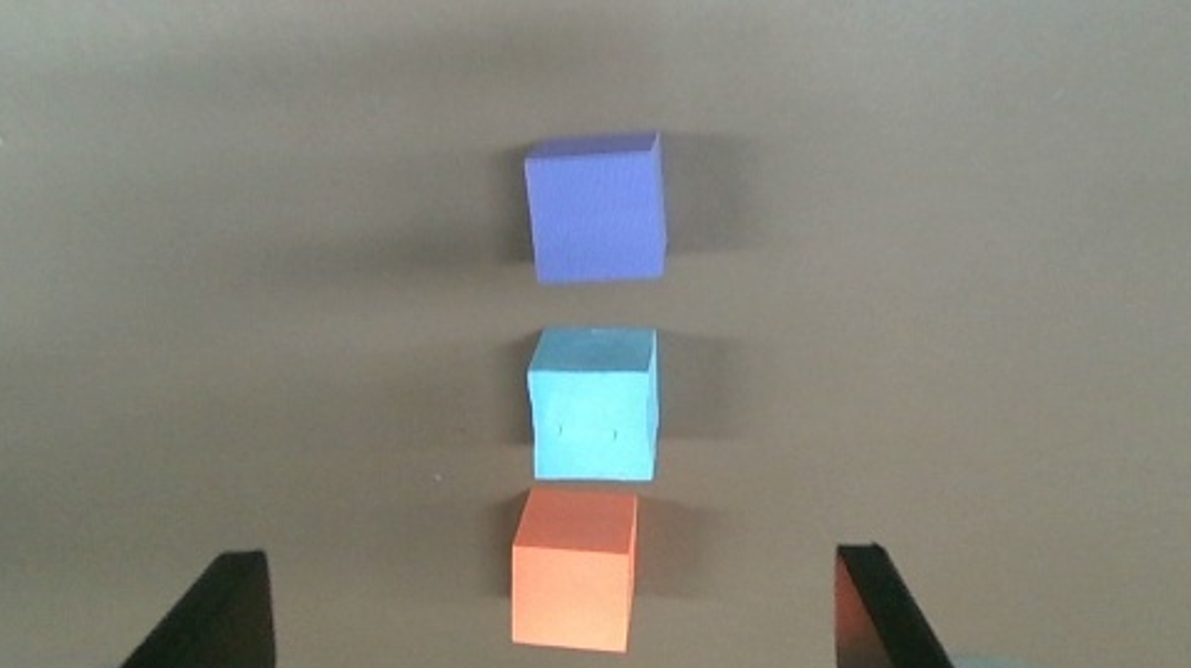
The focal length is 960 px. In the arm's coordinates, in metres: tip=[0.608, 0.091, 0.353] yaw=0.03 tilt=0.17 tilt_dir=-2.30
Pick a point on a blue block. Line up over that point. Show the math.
Blue block: at (593, 377)
Spot straight below the gripper: (663, 186)
Offset right in the image ≈ -0.034 m
Offset up in the image ≈ -0.094 m
Image right, in the arm's axes = (cos(yaw), sin(yaw)) = (cos(0.03), sin(0.03)) = (1.000, 0.030)
Image up, in the arm's axes = (-sin(yaw), cos(yaw)) = (-0.030, 1.000)
Move = offset right · image right + offset up · image up = -0.034 · (1.000, 0.030) + (-0.094) · (-0.030, 1.000) = (-0.031, -0.095) m
New position = tip + move = (0.608, 0.091) + (-0.031, -0.095) = (0.577, -0.004) m
Distance to move = √((-0.031)² + (-0.095)²) = 0.100 m
Lined up before the move (within 0.02 m)? 0.100 ≥ 0.02, so no
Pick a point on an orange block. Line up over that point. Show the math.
Orange block: at (575, 538)
Spot straight below the gripper: (663, 186)
Offset right in the image ≈ -0.047 m
Offset up in the image ≈ -0.193 m
Image right, in the arm's axes = (cos(yaw), sin(yaw)) = (cos(0.03), sin(0.03)) = (1.000, 0.030)
Image up, in the arm's axes = (-sin(yaw), cos(yaw)) = (-0.030, 1.000)
Move = offset right · image right + offset up · image up = -0.047 · (1.000, 0.030) + (-0.193) · (-0.030, 1.000) = (-0.041, -0.194) m
New position = tip + move = (0.608, 0.091) + (-0.041, -0.194) = (0.567, -0.103) m
Distance to move = √((-0.041)² + (-0.194)²) = 0.198 m
Lined up before the move (within 0.02 m)? 0.198 ≥ 0.02, so no
